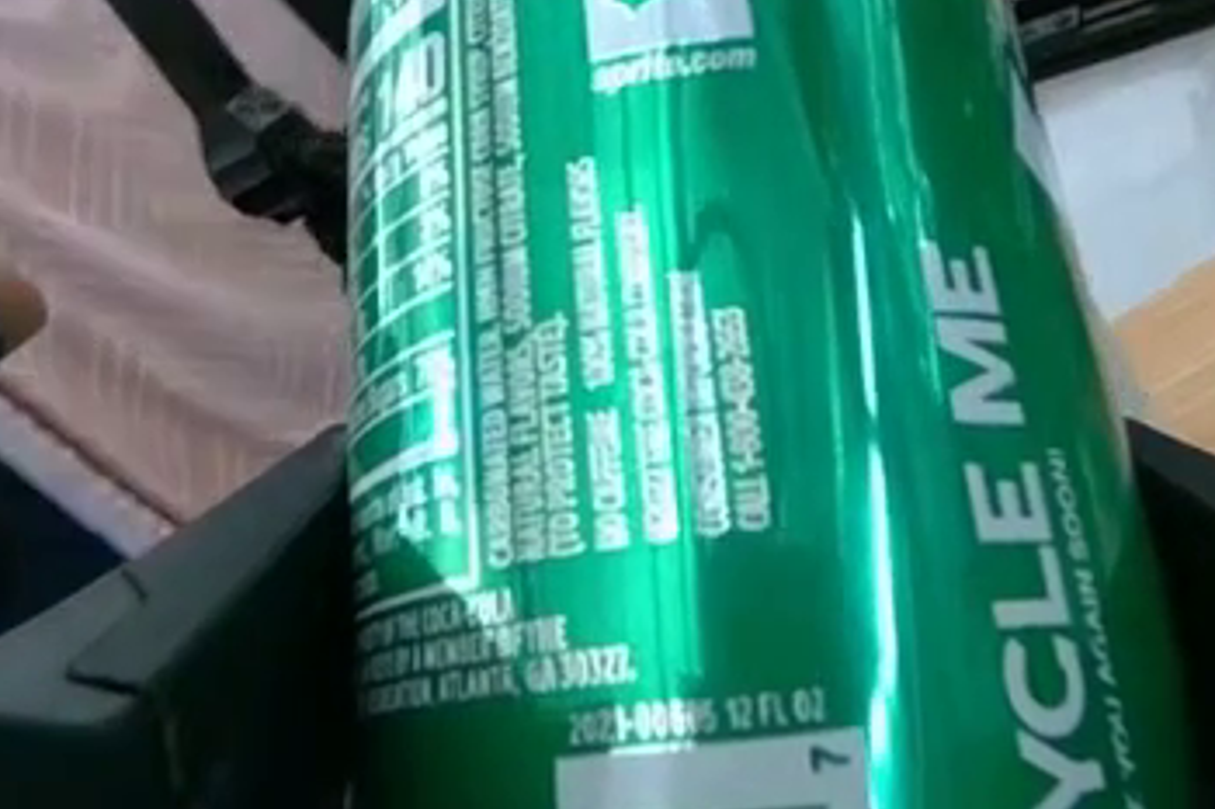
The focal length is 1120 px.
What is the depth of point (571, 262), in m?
0.078
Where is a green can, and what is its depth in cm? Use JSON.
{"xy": [768, 682], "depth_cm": 6.6}
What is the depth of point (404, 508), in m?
0.080
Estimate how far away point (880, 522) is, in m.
0.070
